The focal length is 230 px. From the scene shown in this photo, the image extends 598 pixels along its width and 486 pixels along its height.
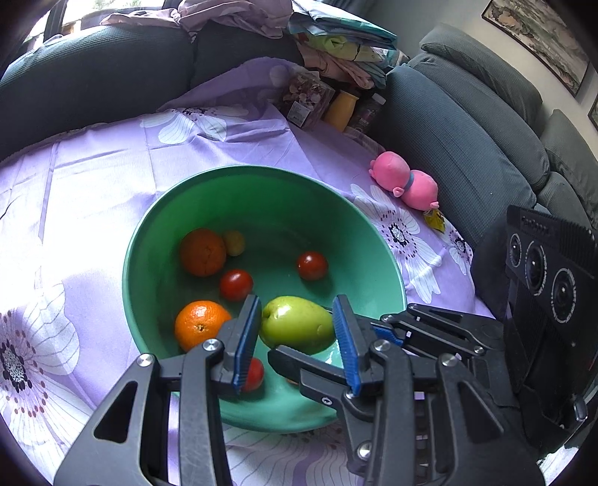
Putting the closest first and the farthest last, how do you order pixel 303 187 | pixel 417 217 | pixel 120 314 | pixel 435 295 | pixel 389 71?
pixel 120 314
pixel 303 187
pixel 435 295
pixel 417 217
pixel 389 71

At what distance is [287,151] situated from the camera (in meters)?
0.36

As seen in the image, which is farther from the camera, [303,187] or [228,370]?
[303,187]

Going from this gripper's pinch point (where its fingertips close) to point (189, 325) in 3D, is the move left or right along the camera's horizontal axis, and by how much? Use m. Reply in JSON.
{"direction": "left", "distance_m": 0.074}

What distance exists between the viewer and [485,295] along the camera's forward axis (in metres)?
0.43

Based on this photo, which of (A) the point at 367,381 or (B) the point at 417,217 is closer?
(A) the point at 367,381

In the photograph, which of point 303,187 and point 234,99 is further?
point 234,99

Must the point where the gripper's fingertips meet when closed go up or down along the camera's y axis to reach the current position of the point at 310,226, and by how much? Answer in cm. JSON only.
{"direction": "up", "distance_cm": 5.3}

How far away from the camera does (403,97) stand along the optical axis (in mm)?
543

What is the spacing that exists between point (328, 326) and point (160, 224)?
132 millimetres

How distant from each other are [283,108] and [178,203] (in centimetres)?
42.2

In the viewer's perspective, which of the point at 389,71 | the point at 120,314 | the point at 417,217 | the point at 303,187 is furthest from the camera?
the point at 389,71

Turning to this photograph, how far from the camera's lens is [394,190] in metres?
0.44

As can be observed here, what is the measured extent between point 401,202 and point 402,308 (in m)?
0.38

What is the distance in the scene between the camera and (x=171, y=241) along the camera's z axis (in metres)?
0.17

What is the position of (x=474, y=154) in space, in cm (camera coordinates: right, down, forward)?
(49.7, -25.6, 47.6)

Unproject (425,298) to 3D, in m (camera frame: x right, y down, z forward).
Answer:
(0.192, 0.082, 0.307)

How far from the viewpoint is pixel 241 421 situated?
0.08 m

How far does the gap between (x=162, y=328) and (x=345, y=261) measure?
0.577 feet

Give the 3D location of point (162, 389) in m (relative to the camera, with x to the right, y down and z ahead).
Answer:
(-0.051, 0.053, 0.061)

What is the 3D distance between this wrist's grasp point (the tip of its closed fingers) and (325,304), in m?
0.10

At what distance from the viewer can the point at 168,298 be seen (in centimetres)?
16.0

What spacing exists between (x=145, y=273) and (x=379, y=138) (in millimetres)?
670

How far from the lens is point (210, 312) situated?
0.14 m

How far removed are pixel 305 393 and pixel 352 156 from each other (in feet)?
1.67

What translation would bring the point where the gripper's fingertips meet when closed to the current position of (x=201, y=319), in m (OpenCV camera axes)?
(-0.066, 0.016, 0.008)

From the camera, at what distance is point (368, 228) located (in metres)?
0.20
